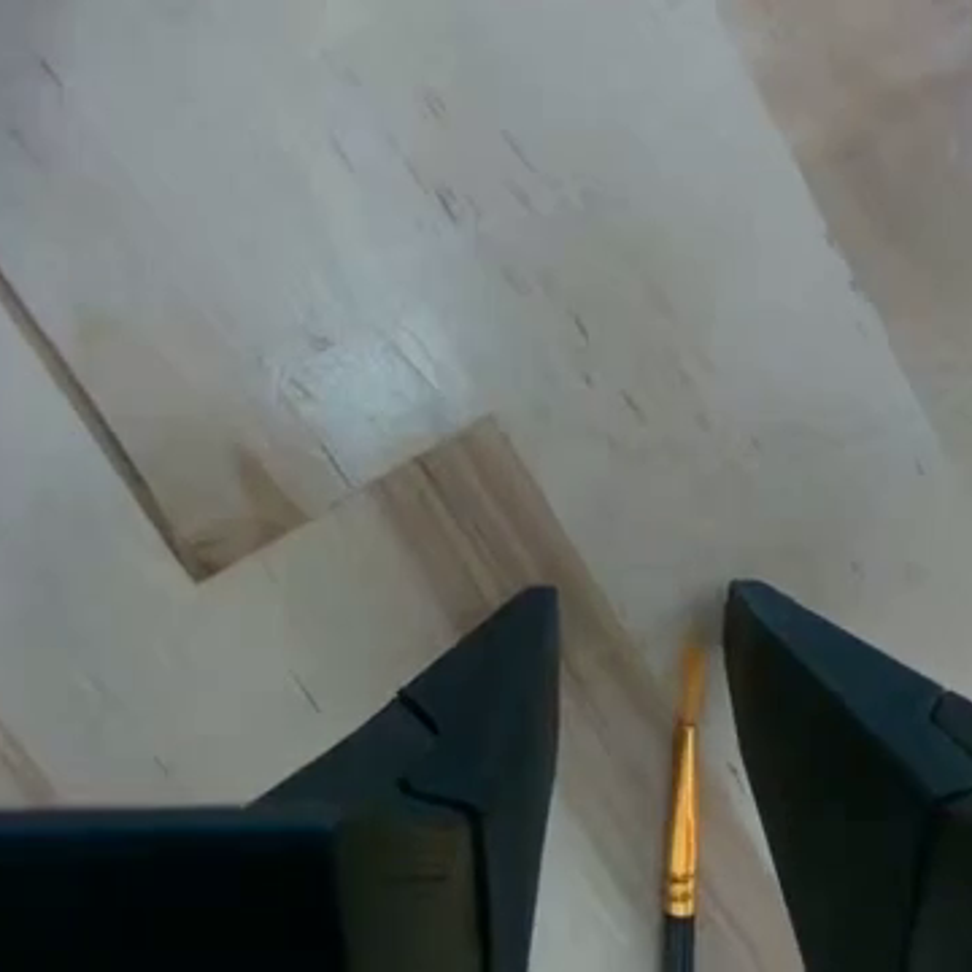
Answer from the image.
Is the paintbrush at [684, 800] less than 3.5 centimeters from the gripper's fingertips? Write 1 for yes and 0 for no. 1
